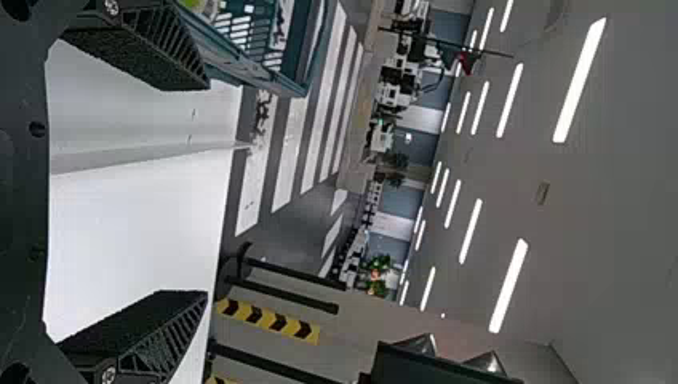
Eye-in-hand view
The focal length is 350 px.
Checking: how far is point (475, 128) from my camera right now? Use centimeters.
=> 821.9cm.
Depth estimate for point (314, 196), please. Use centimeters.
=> 506.6cm.
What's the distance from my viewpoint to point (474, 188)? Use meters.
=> 7.064m.
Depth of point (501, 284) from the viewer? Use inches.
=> 172.8in.
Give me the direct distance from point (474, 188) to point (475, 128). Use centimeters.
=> 189.3cm.
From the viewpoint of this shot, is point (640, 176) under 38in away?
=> No.
